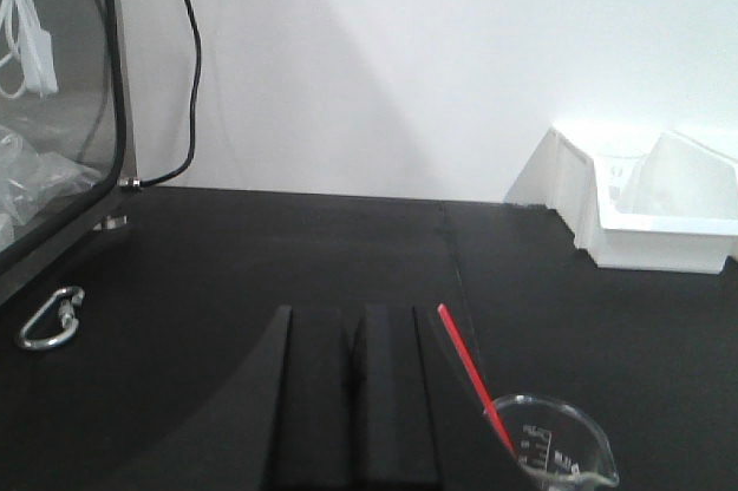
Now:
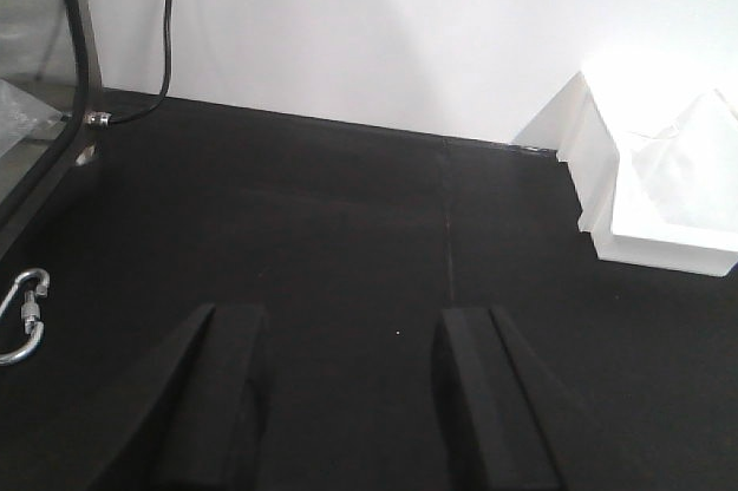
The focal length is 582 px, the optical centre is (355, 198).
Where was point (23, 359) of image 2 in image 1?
[59, 345]
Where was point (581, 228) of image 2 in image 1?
[577, 246]
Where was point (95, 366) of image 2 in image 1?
[126, 350]
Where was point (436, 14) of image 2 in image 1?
[419, 90]
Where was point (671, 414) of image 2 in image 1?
[691, 363]
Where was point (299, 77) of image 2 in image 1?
[306, 157]
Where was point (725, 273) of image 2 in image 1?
[719, 270]
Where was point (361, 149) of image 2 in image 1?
[366, 210]
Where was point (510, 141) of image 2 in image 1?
[501, 199]
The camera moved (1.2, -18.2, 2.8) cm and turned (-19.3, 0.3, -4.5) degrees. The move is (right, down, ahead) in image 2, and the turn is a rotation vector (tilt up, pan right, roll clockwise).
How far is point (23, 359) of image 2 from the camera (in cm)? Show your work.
In image 1: (59, 345)
Lens distortion: small
Corrected for the turn = (59, 345) rotated by (19.3, -0.3, 4.5) degrees = (58, 123)
Shift in y = 123 - 359 = -236 px
Pixels from centre = 123 - 198 = -75 px
Depth = (focal length * move down - pixels from centre * move ahead) / shift = (582 * (-18.2) - (-75) * 2.8) / (-236) = (-10592.4 - (-210)) / (-236) = -10382.4 / (-236) = 44.0 cm
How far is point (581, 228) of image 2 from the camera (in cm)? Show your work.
In image 1: (577, 246)
Lens distortion: small
Corrected for the turn = (577, 246) rotated by (19.3, -0.3, 4.5) degrees = (582, 65)
Shift in y = 65 - 228 = -163 px
Pixels from centre = 65 - 198 = -133 px
Depth = (focal length * move down - pixels from centre * move ahead) / shift = (582 * (-18.2) - (-133) * 2.8) / (-163) = (-10592.4 - (-372.4)) / (-163) = -10220 / (-163) = 62.7 cm
